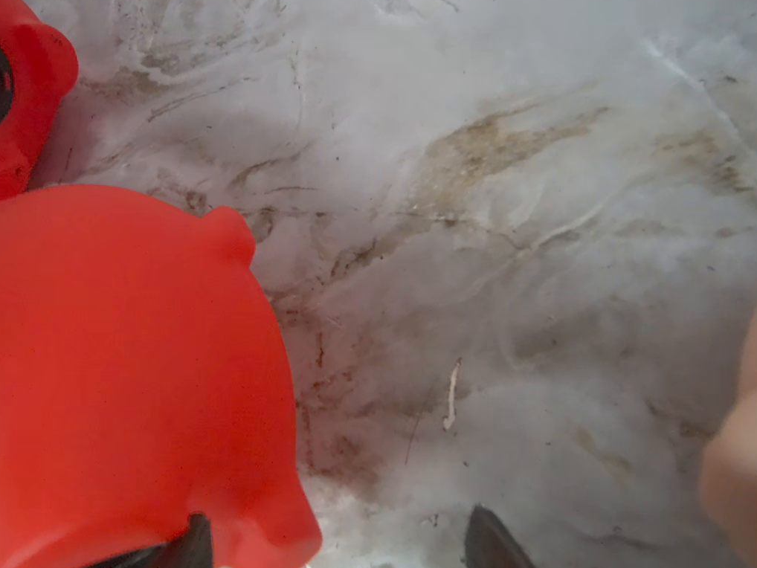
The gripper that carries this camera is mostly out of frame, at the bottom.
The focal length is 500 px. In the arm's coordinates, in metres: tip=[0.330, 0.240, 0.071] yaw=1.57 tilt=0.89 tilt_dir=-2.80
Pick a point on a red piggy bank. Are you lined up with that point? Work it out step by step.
Red piggy bank: at (45, 398)
Where the gripper would land, going straight down: (417, 511)
Offset right in the picture ≈ -0.041 m
Offset up in the picture ≈ 0.022 m
Picture right, in the arm's axes = (cos(yaw), sin(yaw)) = (cos(1.57), sin(1.57)) = (0.001, 1.000)
Picture up, in the arm's axes = (-sin(yaw), cos(yaw)) = (-1.000, 0.001)
Move = offset right × picture right + offset up × picture up = -0.041 × (0.001, 1.000) + 0.022 × (-1.000, 0.001) = (-0.022, -0.041) m
Target = tip + move = (0.330, 0.240) + (-0.022, -0.041) = (0.308, 0.199) m
Distance to move = √((-0.022)² + (-0.041)²) = 0.047 m
Lined up (within 0.02 m)? 0.047 ≥ 0.02, so no
